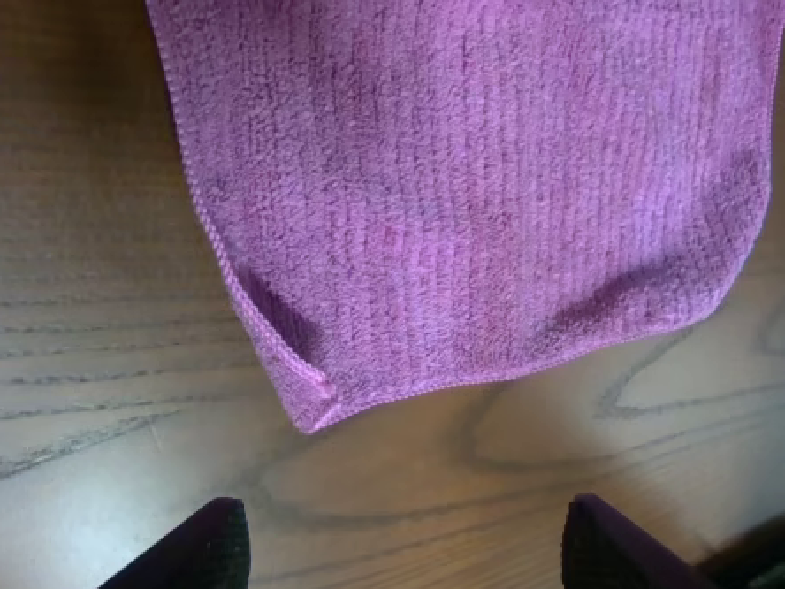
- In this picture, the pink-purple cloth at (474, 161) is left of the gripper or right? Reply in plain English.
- Going by the photo, right.
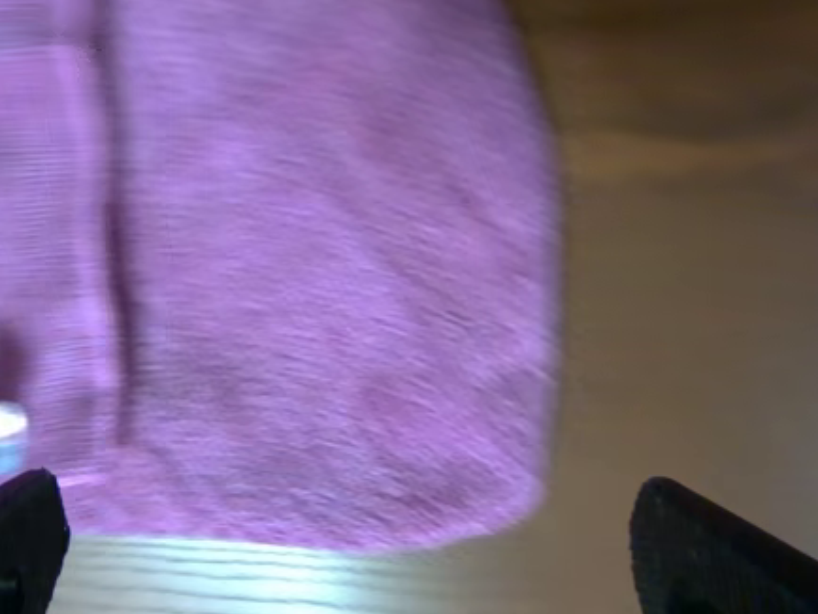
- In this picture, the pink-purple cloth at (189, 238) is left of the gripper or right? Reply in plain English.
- Going by the photo, left.
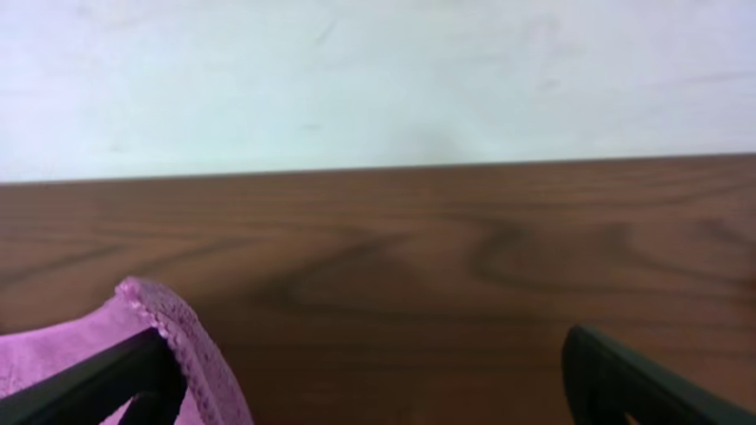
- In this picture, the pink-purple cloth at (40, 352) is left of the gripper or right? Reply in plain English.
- Going by the photo, left.
